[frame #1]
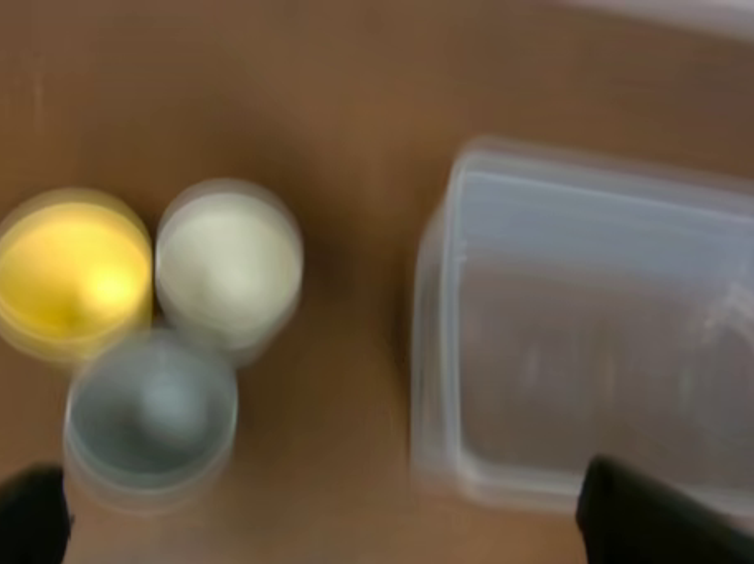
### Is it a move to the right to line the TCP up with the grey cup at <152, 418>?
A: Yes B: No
B

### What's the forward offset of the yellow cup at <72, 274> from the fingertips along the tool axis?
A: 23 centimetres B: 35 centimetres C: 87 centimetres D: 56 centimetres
A

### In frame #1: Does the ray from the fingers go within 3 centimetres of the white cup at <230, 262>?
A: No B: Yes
A

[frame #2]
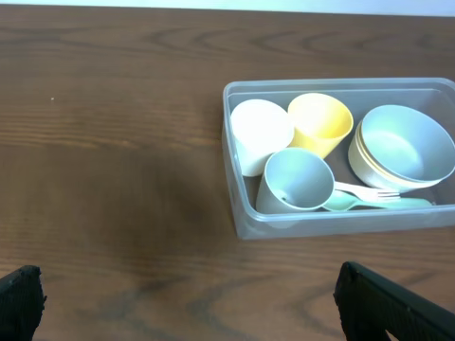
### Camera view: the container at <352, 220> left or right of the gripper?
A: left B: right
B

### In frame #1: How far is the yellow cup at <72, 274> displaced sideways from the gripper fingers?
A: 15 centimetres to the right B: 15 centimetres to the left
B

